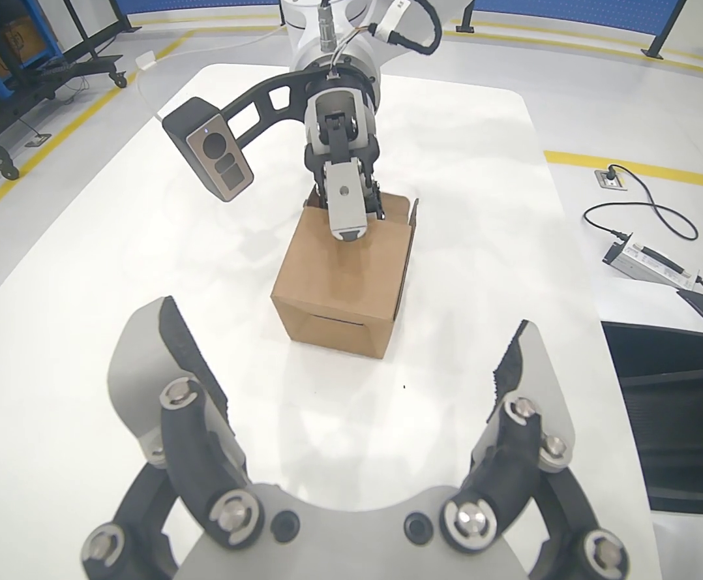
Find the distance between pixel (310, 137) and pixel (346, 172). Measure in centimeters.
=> 4.7 cm
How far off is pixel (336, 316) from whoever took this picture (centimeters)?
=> 21.3 cm
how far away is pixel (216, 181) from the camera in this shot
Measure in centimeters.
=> 23.5 cm
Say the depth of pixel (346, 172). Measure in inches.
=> 7.7 in
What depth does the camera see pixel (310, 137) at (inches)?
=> 8.6 in
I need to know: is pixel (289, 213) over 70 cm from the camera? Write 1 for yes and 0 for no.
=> 0
